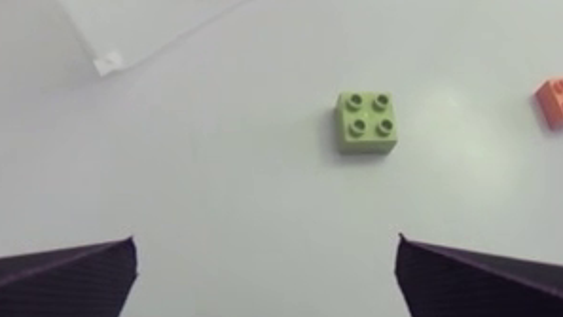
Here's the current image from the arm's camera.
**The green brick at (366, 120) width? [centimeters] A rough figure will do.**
The green brick at (366, 120): about 3 centimeters.

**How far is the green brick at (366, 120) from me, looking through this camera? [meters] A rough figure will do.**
Looks like 0.24 meters.

